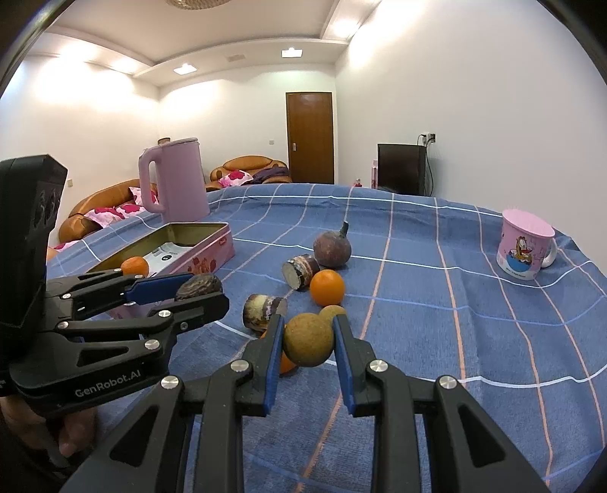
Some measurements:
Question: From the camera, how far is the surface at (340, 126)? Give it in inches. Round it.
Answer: 148

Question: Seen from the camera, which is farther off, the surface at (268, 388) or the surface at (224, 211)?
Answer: surface at (224, 211)

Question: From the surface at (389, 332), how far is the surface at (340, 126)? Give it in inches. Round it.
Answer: 174

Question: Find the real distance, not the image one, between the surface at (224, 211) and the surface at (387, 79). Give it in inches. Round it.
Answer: 92

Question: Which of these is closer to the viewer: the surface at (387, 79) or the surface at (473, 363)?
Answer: surface at (473, 363)

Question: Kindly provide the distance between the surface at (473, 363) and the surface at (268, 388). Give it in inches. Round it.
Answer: 6

